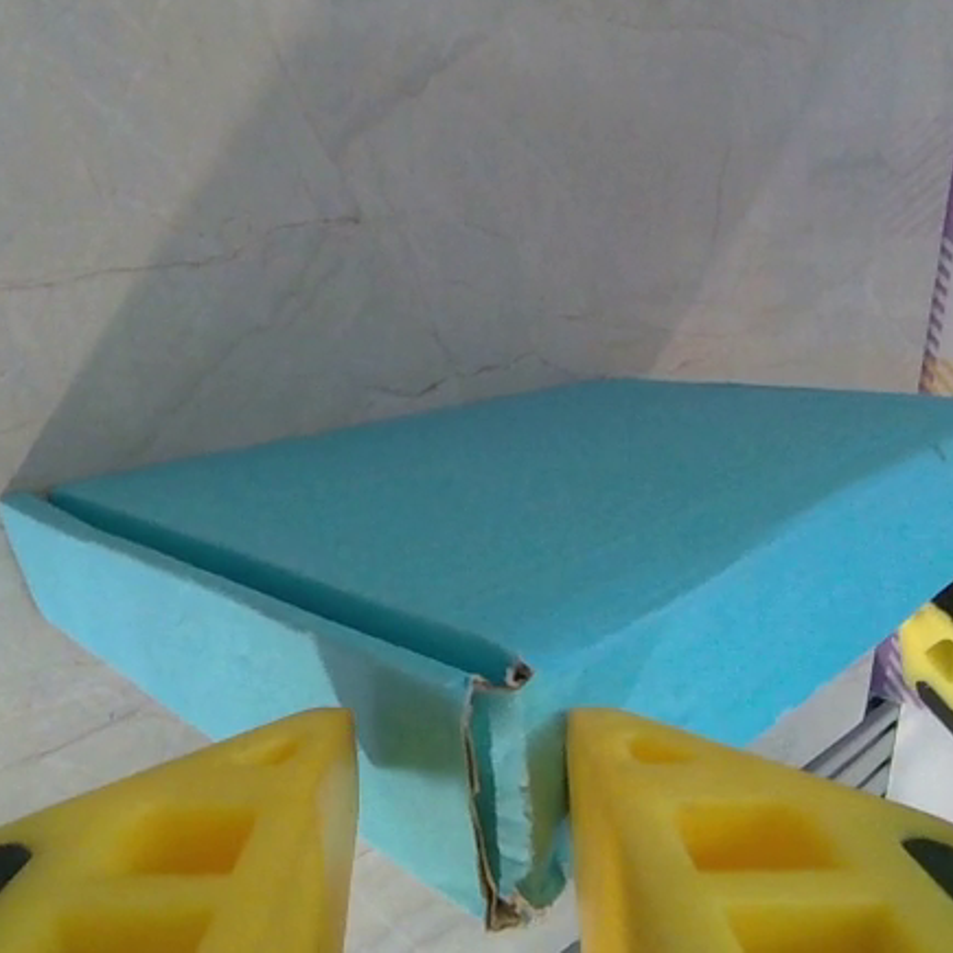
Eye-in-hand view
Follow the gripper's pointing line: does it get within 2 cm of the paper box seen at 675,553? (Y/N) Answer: N
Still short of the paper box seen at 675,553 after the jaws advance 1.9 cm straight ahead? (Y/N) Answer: Y
